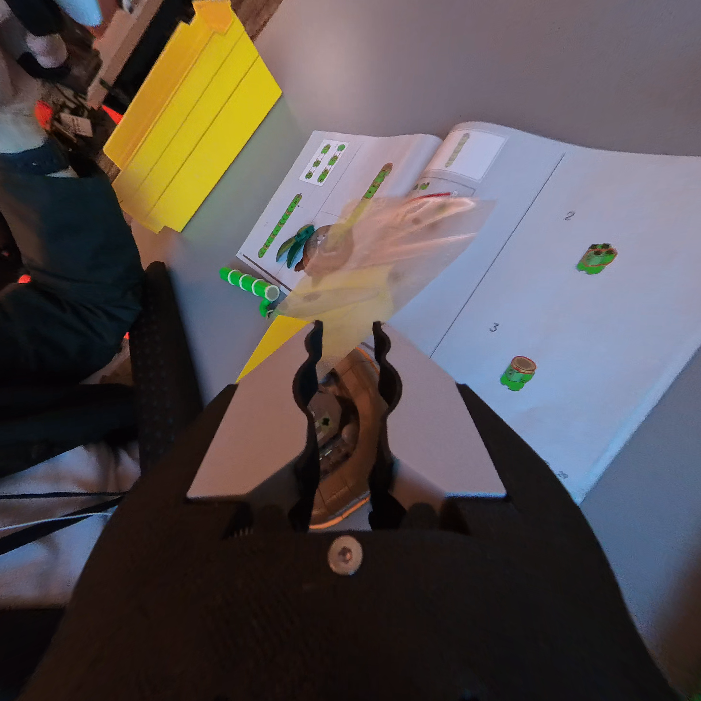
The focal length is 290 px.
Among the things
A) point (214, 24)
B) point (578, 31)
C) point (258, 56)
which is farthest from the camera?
point (214, 24)

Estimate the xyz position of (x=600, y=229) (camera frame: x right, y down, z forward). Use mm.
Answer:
(137, -66, 162)

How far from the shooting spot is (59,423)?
1.119ft

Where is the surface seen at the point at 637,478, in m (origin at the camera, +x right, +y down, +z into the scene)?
(0.124, 0.055, 0.127)

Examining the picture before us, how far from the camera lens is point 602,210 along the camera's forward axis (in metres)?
0.164

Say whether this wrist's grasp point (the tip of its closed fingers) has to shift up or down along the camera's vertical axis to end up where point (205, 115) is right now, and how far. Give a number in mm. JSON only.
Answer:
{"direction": "up", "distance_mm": 303}

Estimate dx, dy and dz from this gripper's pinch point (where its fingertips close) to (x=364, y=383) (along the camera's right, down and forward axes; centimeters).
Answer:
(0.9, 3.1, 0.4)

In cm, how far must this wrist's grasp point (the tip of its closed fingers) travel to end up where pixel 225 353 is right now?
21.4

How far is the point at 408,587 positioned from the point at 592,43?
1.054 ft

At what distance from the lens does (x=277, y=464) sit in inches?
2.72

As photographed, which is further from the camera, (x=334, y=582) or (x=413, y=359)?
(x=413, y=359)

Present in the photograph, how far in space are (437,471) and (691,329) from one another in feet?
0.497

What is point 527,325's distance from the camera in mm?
167

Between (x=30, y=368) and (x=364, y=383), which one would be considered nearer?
(x=364, y=383)

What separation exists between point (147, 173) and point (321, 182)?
27.1cm

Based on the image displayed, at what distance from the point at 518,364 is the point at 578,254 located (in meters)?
0.070

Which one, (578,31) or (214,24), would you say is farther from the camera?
(214,24)

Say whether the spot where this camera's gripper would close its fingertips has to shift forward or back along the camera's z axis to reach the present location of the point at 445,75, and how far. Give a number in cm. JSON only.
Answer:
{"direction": "forward", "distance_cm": 10.8}

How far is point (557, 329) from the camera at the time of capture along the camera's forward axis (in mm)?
159

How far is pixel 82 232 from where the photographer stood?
334 millimetres

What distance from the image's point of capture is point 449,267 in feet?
0.664

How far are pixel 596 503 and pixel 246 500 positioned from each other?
15.3 cm

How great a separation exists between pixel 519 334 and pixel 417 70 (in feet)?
0.935

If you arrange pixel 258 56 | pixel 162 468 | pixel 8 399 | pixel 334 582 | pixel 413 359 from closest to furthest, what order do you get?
pixel 334 582 < pixel 162 468 < pixel 413 359 < pixel 8 399 < pixel 258 56

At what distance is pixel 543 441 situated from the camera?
0.486 feet

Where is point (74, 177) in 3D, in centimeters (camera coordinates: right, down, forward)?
(-29.6, -18.5, 31.5)

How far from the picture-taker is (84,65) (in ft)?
4.719
